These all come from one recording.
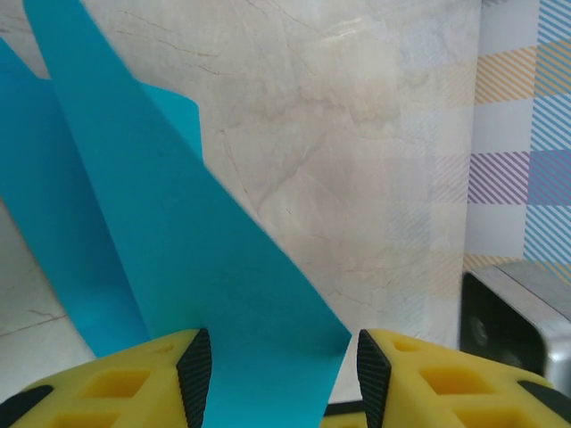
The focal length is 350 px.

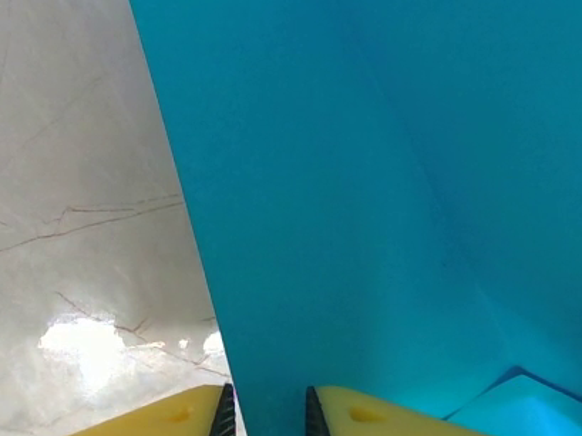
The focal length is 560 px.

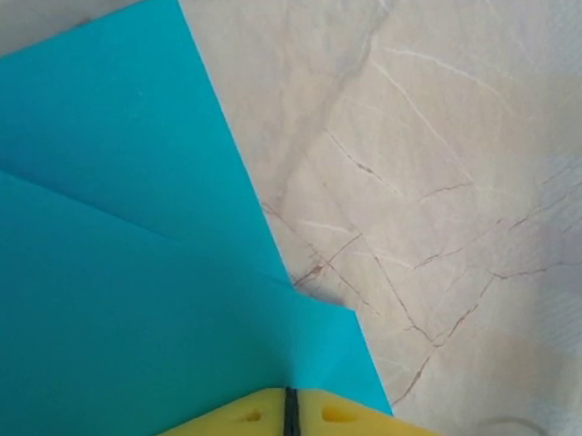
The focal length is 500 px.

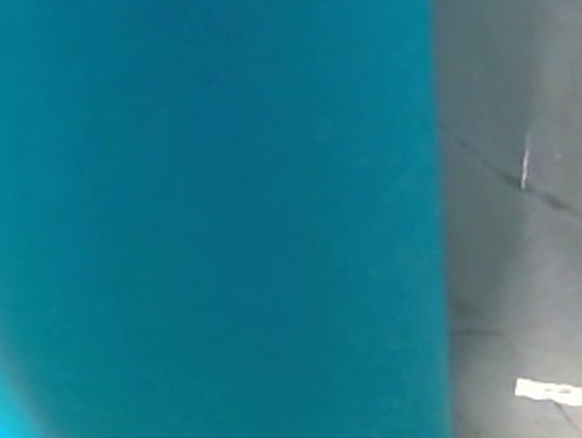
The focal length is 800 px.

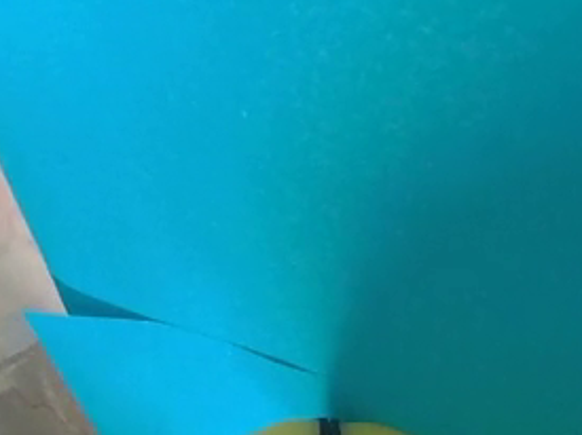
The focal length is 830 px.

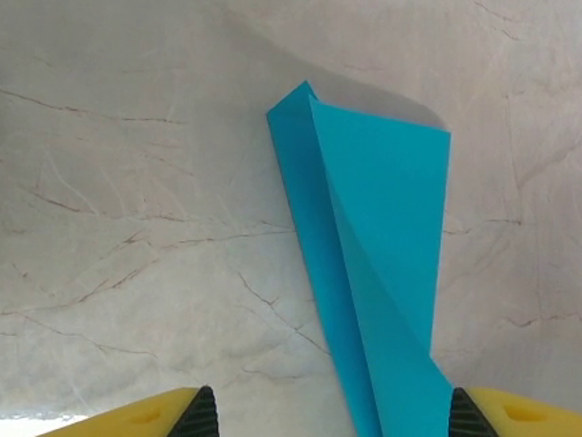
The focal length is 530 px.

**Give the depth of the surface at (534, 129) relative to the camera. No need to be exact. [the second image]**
about 83 mm

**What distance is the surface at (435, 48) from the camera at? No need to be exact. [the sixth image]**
about 189 mm

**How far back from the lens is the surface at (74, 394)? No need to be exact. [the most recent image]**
about 142 mm

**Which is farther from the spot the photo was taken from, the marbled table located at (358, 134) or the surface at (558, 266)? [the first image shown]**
the surface at (558, 266)

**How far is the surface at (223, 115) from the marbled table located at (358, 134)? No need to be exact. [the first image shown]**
about 128 mm

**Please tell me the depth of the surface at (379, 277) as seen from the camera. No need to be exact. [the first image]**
about 293 mm

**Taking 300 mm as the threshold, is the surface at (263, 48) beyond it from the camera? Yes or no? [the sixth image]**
no

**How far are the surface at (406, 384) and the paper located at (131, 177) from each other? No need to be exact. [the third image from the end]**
about 28 mm

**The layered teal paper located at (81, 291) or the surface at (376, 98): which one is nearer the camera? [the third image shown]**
the layered teal paper located at (81, 291)

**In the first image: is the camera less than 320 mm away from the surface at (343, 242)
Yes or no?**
yes

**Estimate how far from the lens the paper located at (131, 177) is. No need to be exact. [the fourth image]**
about 60 mm

